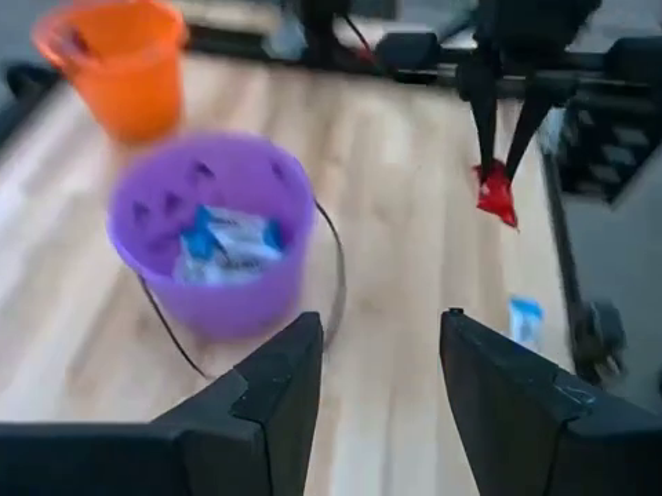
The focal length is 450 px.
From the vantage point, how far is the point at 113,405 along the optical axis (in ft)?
1.349

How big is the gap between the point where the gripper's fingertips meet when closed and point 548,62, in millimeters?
267

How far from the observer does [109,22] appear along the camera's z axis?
0.600 metres

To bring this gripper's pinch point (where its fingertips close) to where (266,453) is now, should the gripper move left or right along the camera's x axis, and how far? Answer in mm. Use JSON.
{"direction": "left", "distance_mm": 21}

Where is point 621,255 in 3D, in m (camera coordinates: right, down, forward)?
(1.044, 0.027, 1.570)

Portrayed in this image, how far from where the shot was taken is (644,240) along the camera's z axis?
5.309 feet

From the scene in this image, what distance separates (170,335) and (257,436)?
1.416ft

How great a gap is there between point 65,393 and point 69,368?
0.079 ft

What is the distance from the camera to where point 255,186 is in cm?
47.5

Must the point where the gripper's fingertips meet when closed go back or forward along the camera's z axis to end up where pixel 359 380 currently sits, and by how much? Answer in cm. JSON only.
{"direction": "forward", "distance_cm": 32.5}

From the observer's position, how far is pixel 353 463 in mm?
390

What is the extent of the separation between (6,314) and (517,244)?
1.881 feet

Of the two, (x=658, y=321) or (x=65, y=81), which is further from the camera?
(x=658, y=321)

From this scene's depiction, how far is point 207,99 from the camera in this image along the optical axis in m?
0.682

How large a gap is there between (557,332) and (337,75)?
1.687 ft

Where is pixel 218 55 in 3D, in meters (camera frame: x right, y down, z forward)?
(-0.188, -0.323, 0.754)

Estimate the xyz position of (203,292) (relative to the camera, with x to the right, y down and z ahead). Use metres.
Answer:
(-0.096, 0.034, 0.338)

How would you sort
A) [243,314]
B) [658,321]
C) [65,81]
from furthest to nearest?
[658,321], [65,81], [243,314]

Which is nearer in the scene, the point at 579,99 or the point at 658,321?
the point at 579,99

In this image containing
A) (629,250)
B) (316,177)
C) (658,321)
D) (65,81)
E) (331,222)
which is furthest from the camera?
(629,250)

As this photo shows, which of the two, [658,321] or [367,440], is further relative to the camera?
[658,321]

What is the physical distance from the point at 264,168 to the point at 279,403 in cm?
40.5

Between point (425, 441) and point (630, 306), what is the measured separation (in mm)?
1387

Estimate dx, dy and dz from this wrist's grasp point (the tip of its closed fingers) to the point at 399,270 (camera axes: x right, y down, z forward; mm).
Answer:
(66, 6, 404)

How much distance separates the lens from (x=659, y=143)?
2.359ft

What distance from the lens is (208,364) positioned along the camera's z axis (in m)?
0.437

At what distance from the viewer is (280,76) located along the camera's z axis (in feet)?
2.388
